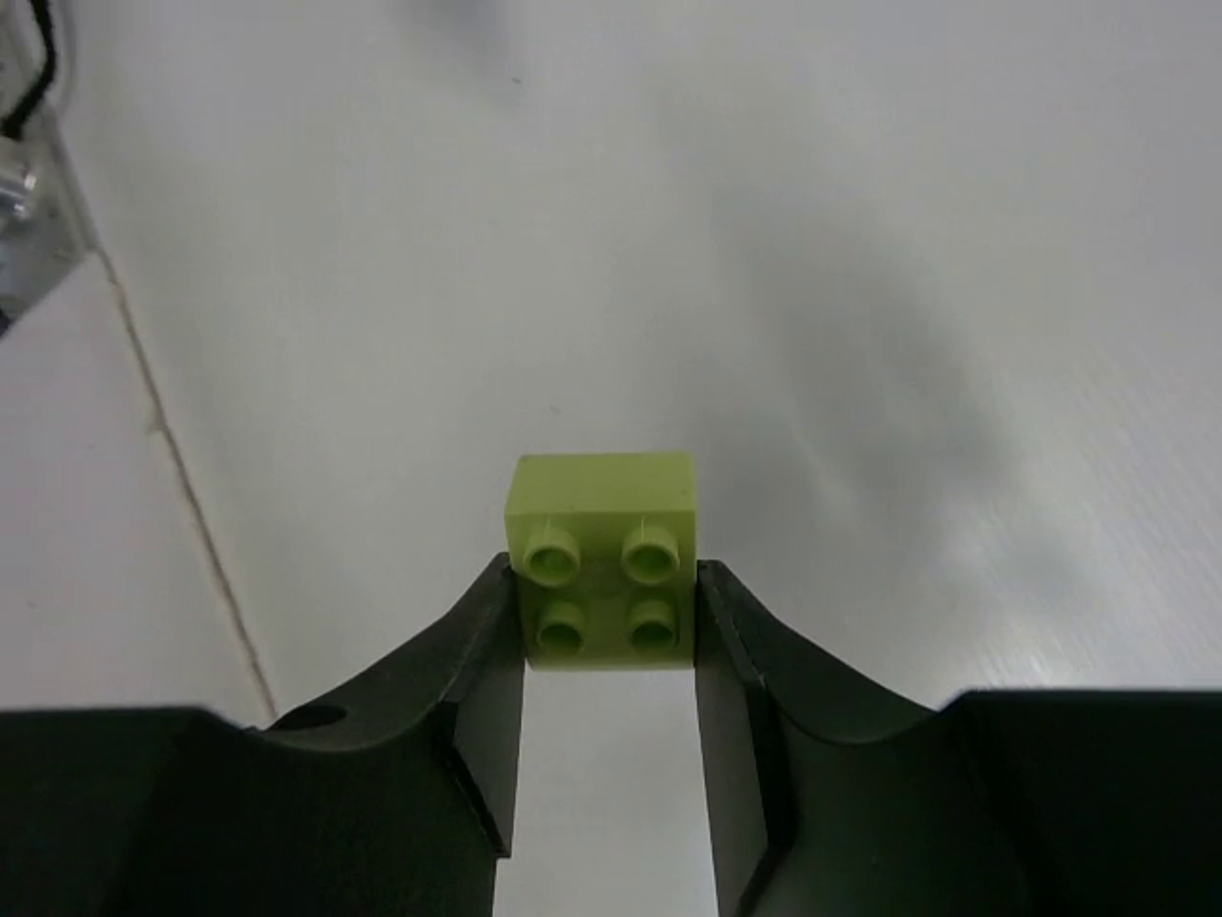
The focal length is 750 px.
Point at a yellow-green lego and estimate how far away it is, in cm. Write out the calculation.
Position in the image: (602, 509)
Opposite edges: (599, 452), (603, 666)
Apparent size = sqrt((603 - 599)**2 + (666 - 452)**2) = 214 px
True size ~ 3.8 cm
Depth = focal length * true size / apparent size = 750 * 3.8 / 214 = 13.3 cm
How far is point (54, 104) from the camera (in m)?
0.491
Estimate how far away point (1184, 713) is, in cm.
3.4
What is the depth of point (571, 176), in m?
0.353
